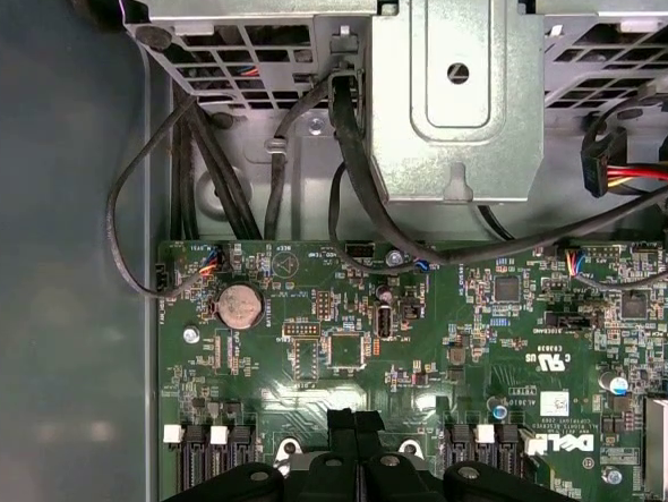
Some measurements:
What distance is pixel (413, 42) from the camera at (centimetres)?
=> 12.5 cm
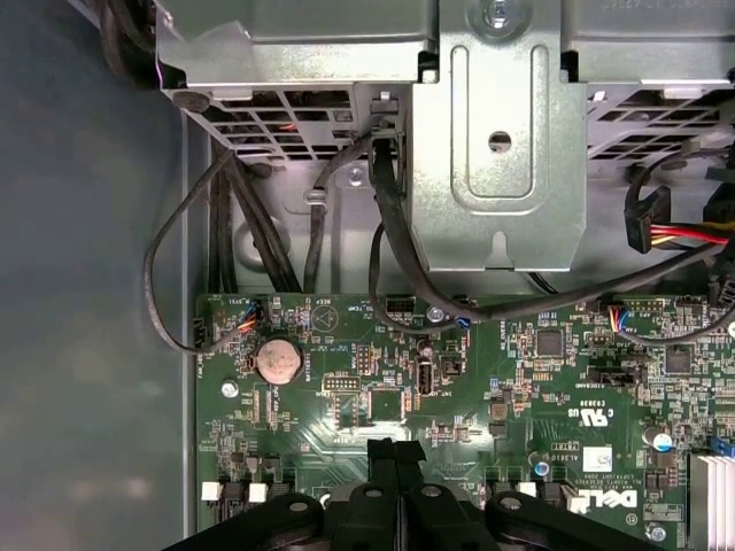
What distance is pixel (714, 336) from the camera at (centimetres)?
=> 20.4 cm
